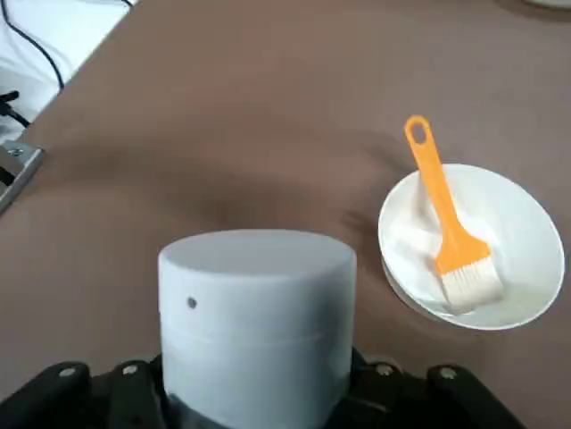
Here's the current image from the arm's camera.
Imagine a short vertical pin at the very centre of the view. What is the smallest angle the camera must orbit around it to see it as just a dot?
28°
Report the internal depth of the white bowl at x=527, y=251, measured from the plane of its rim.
4 cm
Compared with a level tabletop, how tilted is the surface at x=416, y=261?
17°
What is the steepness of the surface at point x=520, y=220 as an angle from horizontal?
43°
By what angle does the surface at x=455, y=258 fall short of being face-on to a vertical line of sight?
28°
